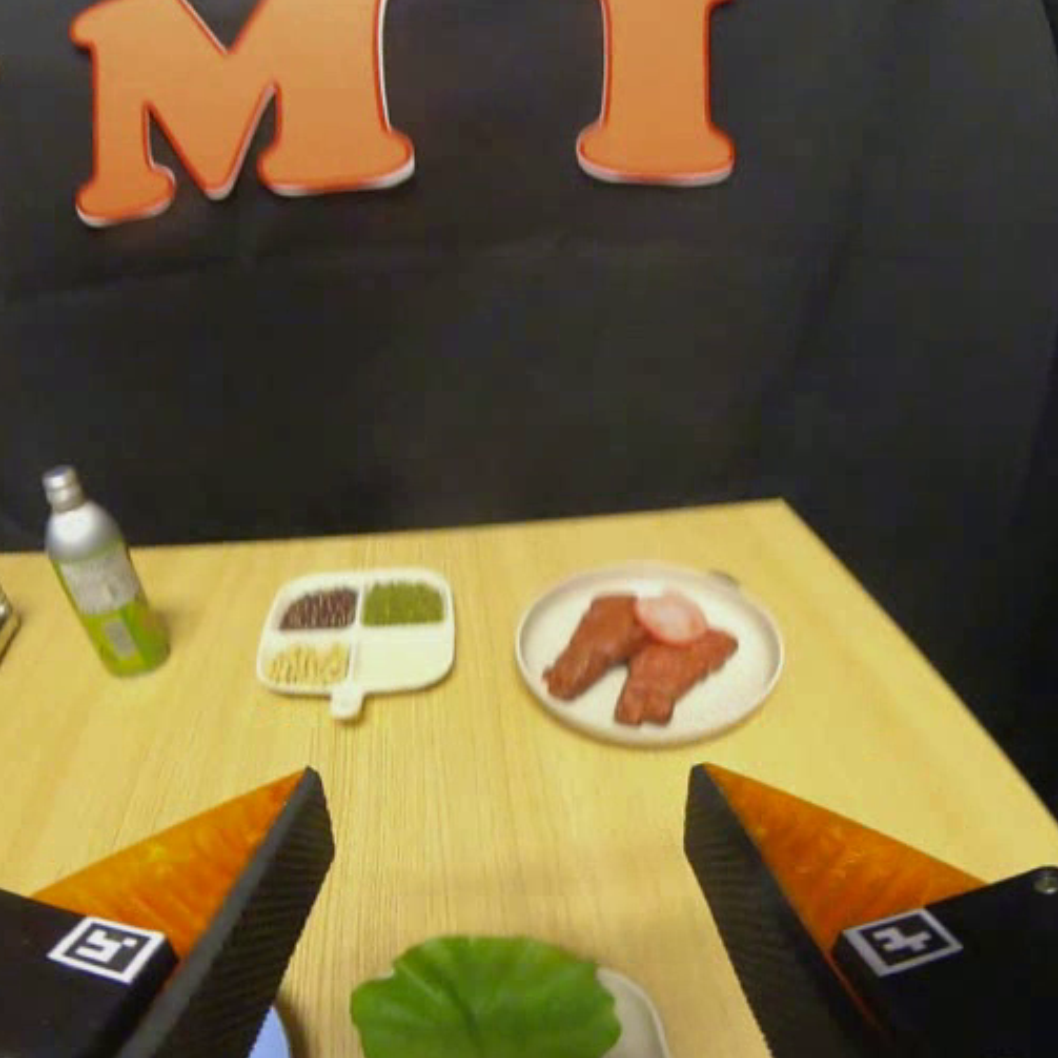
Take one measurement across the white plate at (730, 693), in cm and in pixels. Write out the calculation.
True size: about 19.5 cm
Edges: (516, 654), (783, 654)
Size in pixels = 783 - 516 = 267 px
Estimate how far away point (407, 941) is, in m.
0.286
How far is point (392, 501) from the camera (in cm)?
72.7
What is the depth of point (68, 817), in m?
0.345
